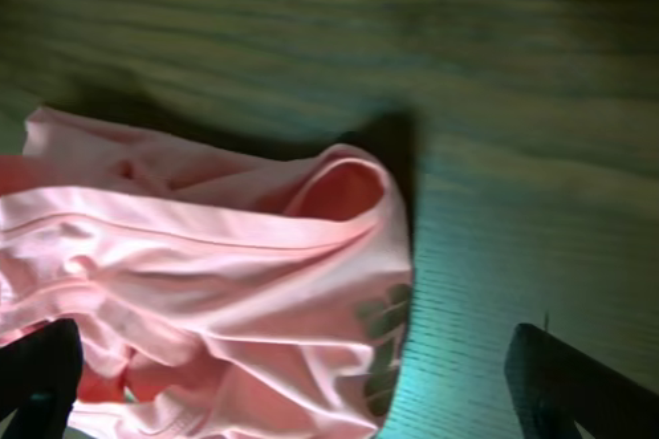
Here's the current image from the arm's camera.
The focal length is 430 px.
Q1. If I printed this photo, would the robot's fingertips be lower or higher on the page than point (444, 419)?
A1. The robot's fingertips are higher in the photo.

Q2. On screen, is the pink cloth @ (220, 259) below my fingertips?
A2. No.

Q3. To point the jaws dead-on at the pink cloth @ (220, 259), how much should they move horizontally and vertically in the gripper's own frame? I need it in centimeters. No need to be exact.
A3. It's 3 cm to the left and 3 cm down in the gripper's frame.

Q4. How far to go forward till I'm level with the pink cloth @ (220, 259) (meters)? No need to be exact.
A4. Roughly 0.09 m ahead of the tips.

